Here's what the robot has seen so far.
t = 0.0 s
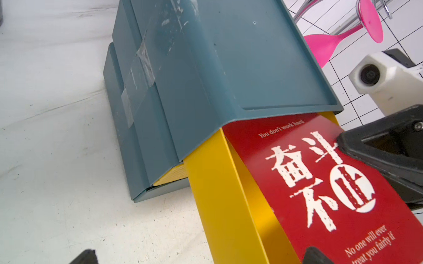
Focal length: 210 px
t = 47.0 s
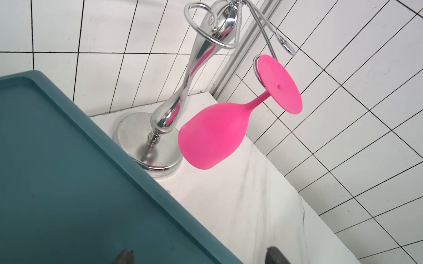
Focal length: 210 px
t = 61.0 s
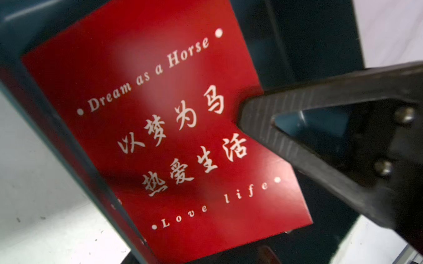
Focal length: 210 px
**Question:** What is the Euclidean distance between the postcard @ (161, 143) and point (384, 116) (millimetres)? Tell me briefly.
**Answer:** approx 104 mm

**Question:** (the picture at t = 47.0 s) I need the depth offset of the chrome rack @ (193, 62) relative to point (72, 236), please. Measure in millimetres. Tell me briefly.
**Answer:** By about 195 mm.

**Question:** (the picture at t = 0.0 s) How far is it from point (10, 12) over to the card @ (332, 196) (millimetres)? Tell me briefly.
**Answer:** I'd say 455 mm.

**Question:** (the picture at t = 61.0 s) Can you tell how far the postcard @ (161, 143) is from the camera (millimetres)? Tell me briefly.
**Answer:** It's about 107 mm away.

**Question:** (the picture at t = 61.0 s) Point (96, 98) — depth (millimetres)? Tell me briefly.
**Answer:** Around 96 mm.

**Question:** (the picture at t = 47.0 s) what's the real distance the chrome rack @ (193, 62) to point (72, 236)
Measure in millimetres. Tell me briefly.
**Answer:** Around 242 mm.

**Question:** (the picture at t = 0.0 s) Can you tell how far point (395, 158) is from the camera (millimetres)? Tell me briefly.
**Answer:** I'd estimate 169 mm.

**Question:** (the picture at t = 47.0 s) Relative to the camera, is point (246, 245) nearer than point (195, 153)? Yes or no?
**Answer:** No

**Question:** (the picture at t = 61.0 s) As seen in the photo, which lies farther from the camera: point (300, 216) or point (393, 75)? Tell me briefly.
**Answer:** point (300, 216)

